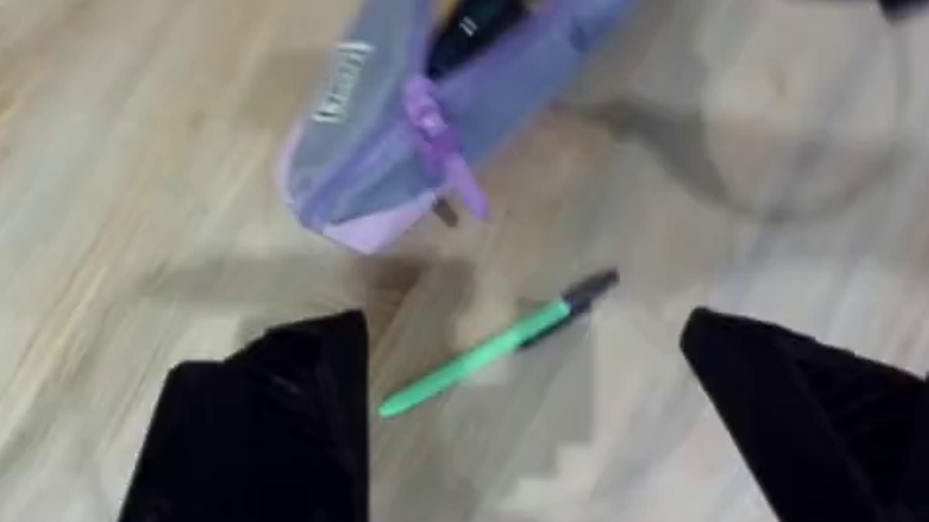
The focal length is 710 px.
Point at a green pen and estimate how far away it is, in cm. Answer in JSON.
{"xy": [529, 331], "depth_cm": 37.8}
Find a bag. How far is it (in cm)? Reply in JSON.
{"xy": [398, 133], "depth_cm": 29.8}
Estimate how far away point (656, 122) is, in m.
0.397
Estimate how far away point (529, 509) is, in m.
0.380
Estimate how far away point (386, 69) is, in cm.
30.4
